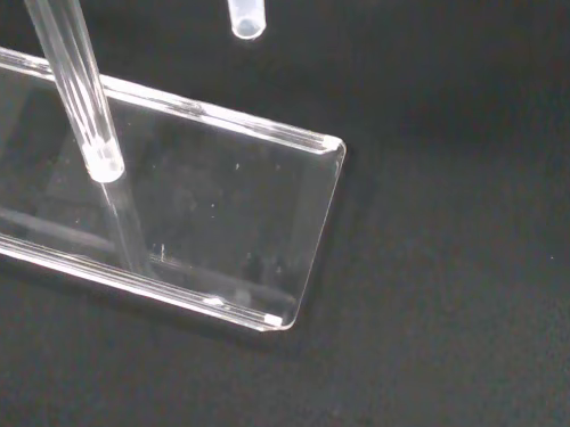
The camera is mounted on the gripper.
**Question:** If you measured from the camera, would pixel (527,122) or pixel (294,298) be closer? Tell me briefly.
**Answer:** That would be pixel (294,298).

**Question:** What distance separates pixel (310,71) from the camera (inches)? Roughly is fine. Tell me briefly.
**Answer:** Approximately 14 in.

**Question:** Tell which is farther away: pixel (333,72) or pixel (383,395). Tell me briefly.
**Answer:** pixel (333,72)

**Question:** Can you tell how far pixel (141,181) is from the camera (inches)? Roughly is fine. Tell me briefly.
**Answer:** Roughly 12 in.

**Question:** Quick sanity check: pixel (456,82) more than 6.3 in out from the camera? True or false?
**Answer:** True

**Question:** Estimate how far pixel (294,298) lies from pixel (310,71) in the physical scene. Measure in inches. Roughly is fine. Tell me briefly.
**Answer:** Roughly 5 in in a straight line.

